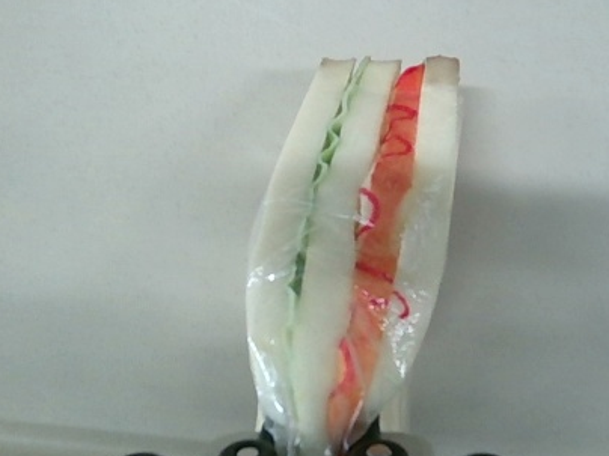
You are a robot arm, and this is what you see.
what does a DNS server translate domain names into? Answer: IP addresses
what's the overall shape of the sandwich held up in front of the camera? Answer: tall, tapered wedge
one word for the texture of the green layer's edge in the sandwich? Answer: wavy
Please tell me the depth of the wrapped wedge at pixel (358, 259) as seen from the camera. Report lengths in cm. Answer in JSON. Answer: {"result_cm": 13.4}
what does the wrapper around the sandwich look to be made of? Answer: It looks like thin, clear plastic film.
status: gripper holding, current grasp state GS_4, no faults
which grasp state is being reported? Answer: GS_4
